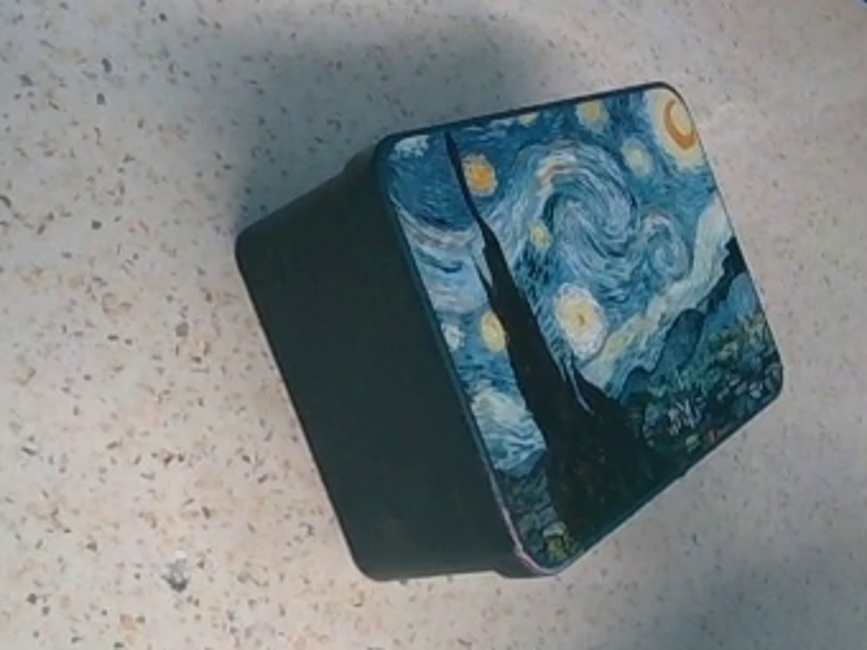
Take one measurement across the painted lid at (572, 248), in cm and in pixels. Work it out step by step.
True span ≈ 12.6 cm
Edge pixels: (523, 112), (660, 488)
Span in pixels = sqrt((660 - 523)^2 + (488 - 112)^2) = 400 px
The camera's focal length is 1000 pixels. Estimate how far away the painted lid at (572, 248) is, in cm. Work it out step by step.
Depth = focal length * true span / span in pixels = 1000 * 12.6 / 400 = 31.5 cm
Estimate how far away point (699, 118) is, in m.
0.549
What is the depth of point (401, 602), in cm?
32.8
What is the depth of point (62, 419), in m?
0.265
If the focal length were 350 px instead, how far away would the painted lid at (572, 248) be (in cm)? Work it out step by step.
Depth = focal length * true span / span in pixels = 350 * 12.6 / 400 = 11.0 cm
